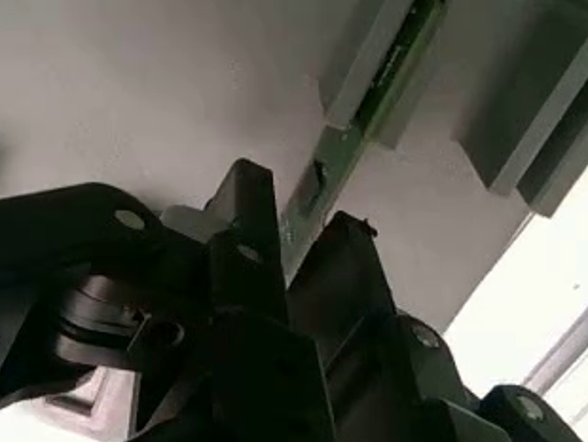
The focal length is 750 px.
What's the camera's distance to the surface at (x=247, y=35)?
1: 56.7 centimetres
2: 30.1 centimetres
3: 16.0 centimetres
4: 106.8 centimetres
3
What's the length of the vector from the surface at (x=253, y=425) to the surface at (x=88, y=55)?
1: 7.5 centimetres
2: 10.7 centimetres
2
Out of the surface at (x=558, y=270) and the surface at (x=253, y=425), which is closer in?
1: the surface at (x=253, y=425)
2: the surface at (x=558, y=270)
1
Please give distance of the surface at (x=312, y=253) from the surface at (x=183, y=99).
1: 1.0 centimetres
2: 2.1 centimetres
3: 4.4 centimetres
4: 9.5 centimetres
3
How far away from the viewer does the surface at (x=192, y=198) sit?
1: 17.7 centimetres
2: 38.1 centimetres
1
